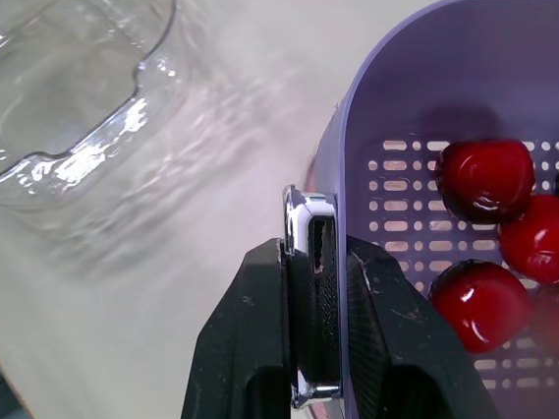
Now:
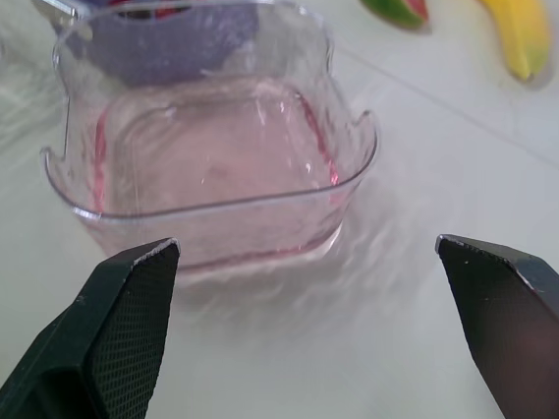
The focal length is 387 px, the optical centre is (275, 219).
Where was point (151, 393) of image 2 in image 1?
on the gripper
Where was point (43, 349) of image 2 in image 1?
on the gripper
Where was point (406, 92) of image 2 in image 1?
out of view
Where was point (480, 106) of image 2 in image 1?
out of view
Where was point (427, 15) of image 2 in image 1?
out of view
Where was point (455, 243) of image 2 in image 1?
on the gripper
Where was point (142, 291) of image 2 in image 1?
on the gripper
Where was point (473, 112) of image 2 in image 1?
out of view
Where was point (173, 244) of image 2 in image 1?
on the gripper
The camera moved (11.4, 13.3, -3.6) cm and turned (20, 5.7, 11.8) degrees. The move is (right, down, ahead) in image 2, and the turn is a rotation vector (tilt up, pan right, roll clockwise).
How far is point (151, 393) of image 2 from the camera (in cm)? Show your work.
In image 1: it moves with the camera, so can't triangulate
Depth ≈ 7.9 cm
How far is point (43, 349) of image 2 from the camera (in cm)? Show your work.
In image 1: it moves with the camera, so can't triangulate
Depth ≈ 5.8 cm
